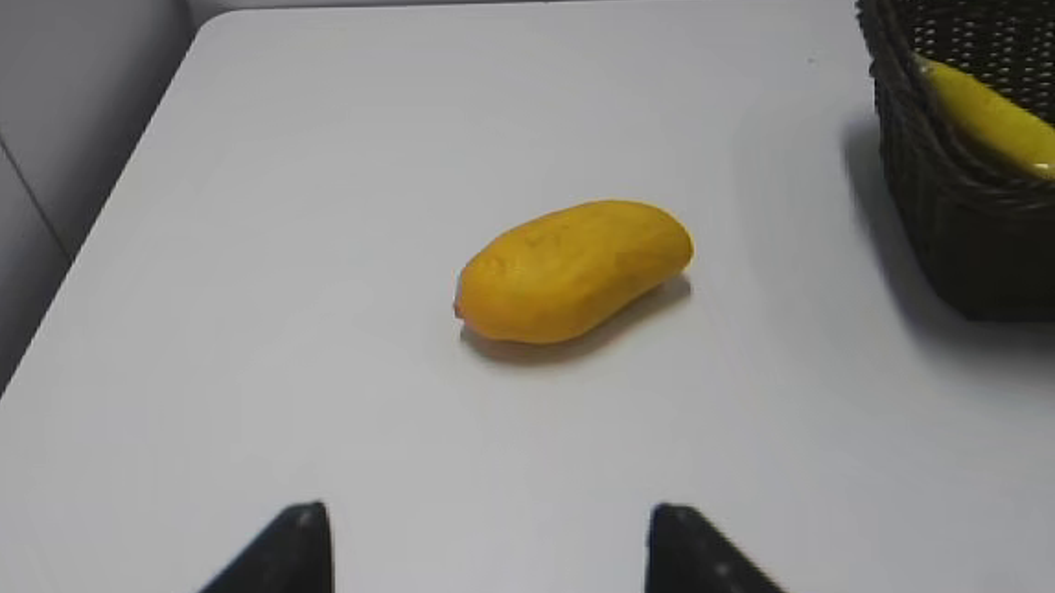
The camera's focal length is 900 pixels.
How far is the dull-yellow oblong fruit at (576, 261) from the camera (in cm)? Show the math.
Physical span ≈ 10.3 cm
Endpoints: (473, 329), (659, 209)
Span in the image = √((659 - 473)² + (329 - 209)²) = 221 px
Distance = focal length × physical span / span in the image = 900 × 10.3 / 221 = 41.9 cm
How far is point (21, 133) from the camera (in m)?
0.490
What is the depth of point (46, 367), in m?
0.435
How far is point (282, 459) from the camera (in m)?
0.391
